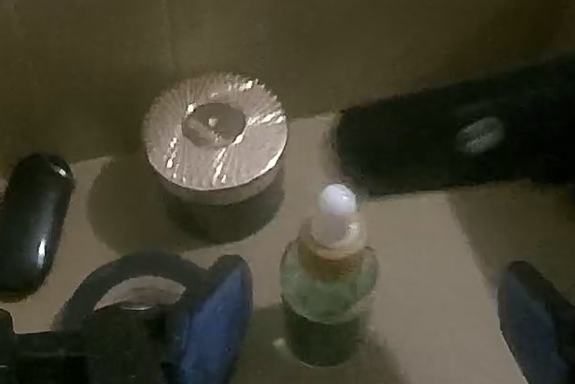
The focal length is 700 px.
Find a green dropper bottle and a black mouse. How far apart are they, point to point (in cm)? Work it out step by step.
Green dropper bottle: pixel (326, 289), depth ≈ 19.9 cm
Black mouse: pixel (32, 224), depth ≈ 25.3 cm
Offset in the image plane ≈ 12.3 cm
Depth offset = 25.3 - 19.9 = 5.4 cm
Distance = √(offset in the image plane² + depth offset²) = √(12.3² + 5.4²) = 13.4 cm
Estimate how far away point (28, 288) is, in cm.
24.4
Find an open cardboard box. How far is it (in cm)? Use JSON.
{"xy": [208, 0], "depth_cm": 25.3}
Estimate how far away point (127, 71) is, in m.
0.26
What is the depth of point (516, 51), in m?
0.33
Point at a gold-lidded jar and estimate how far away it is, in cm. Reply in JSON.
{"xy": [215, 149], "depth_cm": 25.1}
